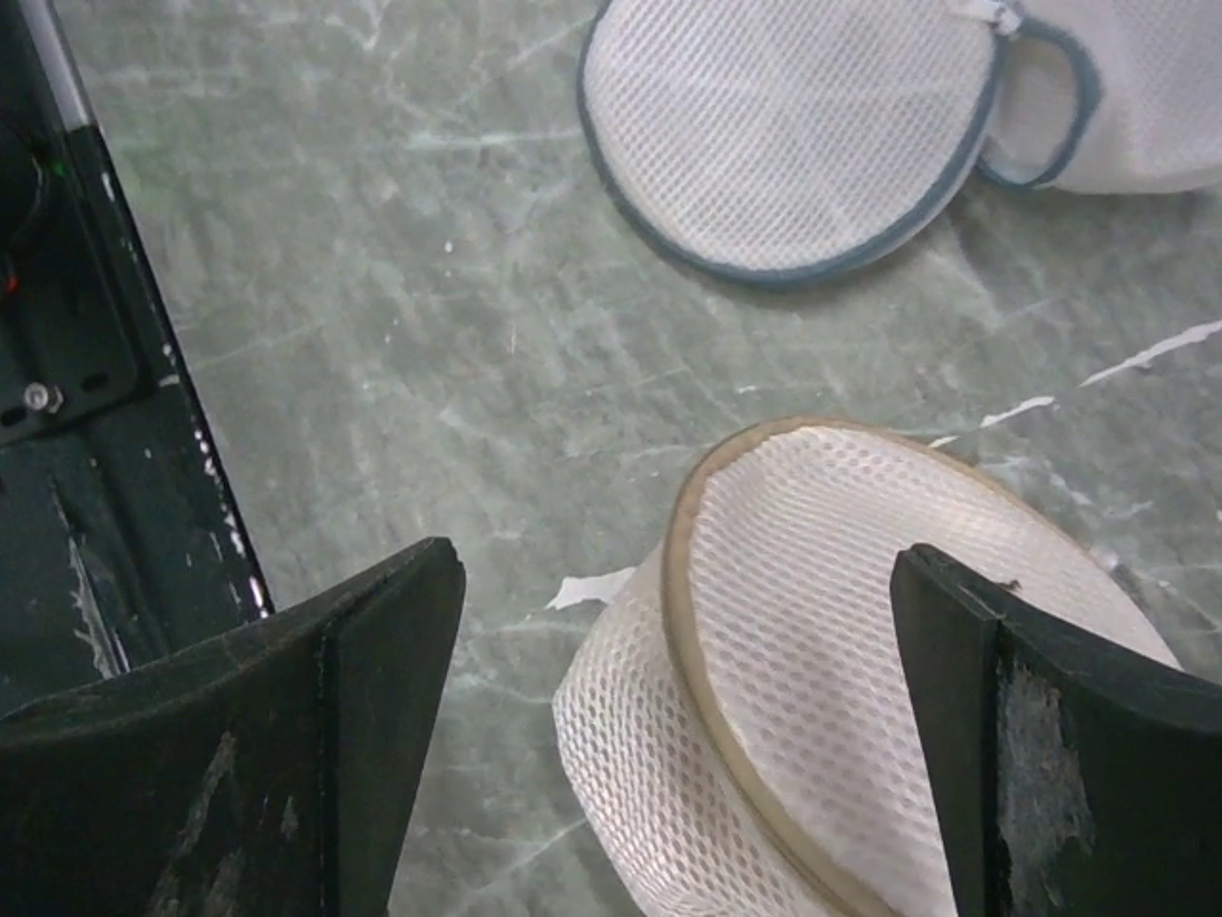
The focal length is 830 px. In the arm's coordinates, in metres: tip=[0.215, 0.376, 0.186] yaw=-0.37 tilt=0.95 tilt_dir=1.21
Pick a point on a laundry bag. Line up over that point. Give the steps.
Laundry bag: at (839, 650)
Where the gripper would land: (688, 550)
Gap right in the picture ≈ 0.034 m
Gap up in the picture ≈ -0.022 m
Picture right, in the arm's axes = (cos(yaw), sin(yaw)) = (cos(-0.37), sin(-0.37)) = (0.932, -0.362)
Picture up, in the arm's axes = (-sin(yaw), cos(yaw)) = (0.362, 0.932)
Move = gap right × picture right + gap up × picture up = 0.034 × (0.932, -0.362) + (-0.022) × (0.362, 0.932) = (0.024, -0.033) m
Goal = tip + move = (0.215, 0.376) + (0.024, -0.033) = (0.239, 0.343) m
Length of the move = √(0.024² + (-0.033)²) = 0.041 m
Already lined up (within 0.02 m)? 0.041 ≥ 0.02, so no
